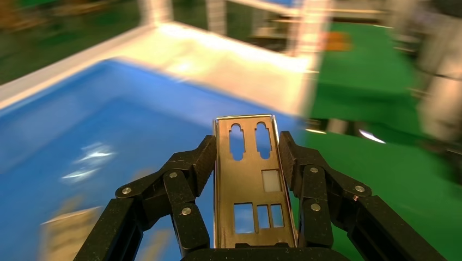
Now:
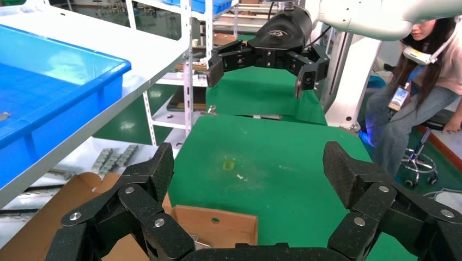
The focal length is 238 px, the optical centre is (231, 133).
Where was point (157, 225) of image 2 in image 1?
on the gripper
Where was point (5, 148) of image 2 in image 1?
out of view
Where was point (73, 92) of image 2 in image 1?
hidden
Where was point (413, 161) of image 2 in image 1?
out of view
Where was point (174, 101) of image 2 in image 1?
hidden
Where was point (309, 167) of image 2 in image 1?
[443, 213]
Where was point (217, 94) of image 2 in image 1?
hidden
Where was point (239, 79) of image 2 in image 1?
[328, 80]
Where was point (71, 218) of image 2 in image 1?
on the gripper
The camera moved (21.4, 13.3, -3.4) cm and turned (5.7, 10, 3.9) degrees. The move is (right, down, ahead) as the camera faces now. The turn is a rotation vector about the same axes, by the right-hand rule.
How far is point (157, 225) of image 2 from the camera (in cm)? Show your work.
Match in image 1: it moves with the camera, so can't triangulate
Depth ≈ 8.6 cm
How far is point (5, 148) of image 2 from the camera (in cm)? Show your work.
Match in image 1: out of view, so can't triangulate
Depth ≈ 22.8 cm
